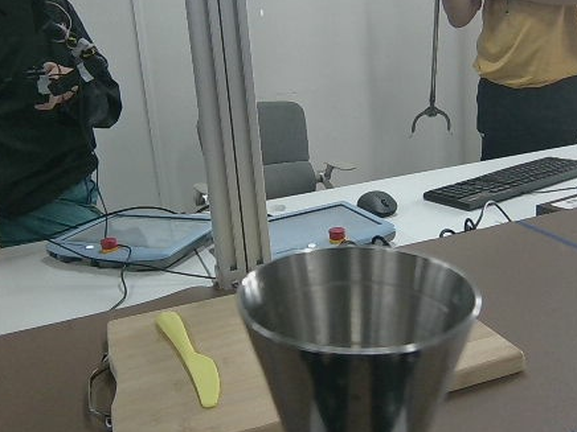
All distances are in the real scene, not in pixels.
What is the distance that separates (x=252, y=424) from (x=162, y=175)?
2220 millimetres

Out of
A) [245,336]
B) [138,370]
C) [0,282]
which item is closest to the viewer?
[138,370]

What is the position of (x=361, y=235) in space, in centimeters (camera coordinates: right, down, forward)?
(13.0, 3.5, 108.6)

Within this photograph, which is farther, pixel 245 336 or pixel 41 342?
pixel 41 342

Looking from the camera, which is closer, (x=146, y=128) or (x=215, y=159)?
(x=215, y=159)

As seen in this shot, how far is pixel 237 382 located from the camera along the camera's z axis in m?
0.511

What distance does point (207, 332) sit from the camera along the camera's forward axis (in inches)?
23.58

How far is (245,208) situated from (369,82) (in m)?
2.267

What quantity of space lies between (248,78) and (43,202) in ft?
3.306

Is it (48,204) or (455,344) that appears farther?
(48,204)

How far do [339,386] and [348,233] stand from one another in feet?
3.058

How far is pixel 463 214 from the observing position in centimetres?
124.0

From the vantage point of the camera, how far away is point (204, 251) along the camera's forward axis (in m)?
1.166

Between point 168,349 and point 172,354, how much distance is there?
10mm

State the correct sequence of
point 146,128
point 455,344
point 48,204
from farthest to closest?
point 146,128 > point 48,204 > point 455,344

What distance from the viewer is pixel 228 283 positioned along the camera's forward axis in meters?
0.712

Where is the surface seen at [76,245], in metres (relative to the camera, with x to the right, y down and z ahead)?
(-0.402, 0.054, 1.184)

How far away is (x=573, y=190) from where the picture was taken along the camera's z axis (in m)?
1.297

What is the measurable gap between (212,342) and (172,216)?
75.3 centimetres

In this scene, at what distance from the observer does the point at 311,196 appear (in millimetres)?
1474

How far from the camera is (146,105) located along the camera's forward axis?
8.206ft

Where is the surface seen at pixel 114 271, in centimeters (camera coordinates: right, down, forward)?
(-31.0, 9.9, 111.6)

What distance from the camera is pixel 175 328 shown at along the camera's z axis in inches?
23.57
